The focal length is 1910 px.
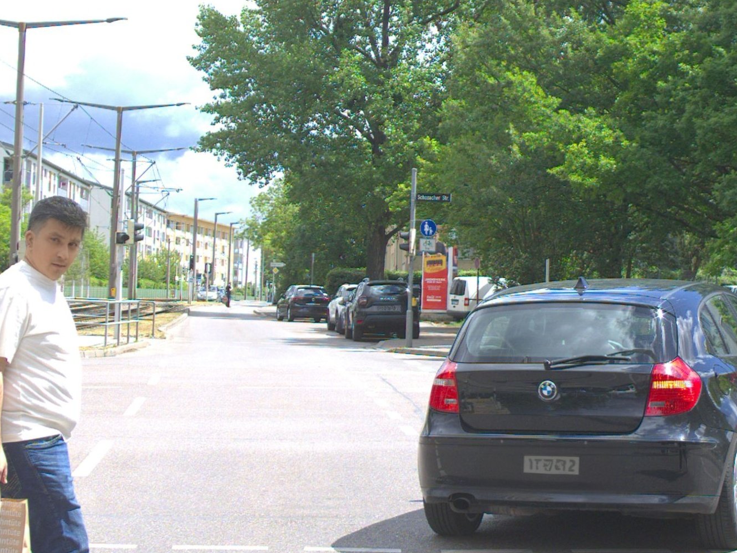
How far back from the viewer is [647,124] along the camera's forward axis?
145 ft

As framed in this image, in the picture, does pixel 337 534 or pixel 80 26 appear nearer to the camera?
pixel 337 534

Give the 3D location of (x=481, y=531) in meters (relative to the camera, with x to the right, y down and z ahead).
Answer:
(0.62, 1.38, 10.39)

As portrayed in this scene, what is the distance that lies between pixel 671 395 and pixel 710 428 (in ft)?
0.83

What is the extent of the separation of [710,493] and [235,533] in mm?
2814

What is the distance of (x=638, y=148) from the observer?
4292cm

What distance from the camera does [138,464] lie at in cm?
1424

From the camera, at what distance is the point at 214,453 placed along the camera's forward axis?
15.3 meters

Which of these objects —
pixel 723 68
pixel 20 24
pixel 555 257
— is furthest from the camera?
pixel 20 24

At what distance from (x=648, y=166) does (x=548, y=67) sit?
9776 millimetres

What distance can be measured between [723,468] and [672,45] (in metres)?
35.8

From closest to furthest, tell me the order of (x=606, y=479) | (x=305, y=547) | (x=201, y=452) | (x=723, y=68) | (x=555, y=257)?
(x=606, y=479), (x=305, y=547), (x=201, y=452), (x=723, y=68), (x=555, y=257)

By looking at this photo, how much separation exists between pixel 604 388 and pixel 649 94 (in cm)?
3519

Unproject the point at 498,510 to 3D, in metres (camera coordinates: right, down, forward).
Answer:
(0.66, 1.18, 9.63)

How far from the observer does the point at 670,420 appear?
9491mm

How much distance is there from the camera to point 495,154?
47.1 m

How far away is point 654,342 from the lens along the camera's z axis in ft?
31.8

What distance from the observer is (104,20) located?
61.6 metres

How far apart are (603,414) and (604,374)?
20cm

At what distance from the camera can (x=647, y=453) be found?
9119mm

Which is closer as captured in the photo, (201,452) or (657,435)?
(657,435)

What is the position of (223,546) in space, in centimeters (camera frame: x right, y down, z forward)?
(-78, 143, 1020)
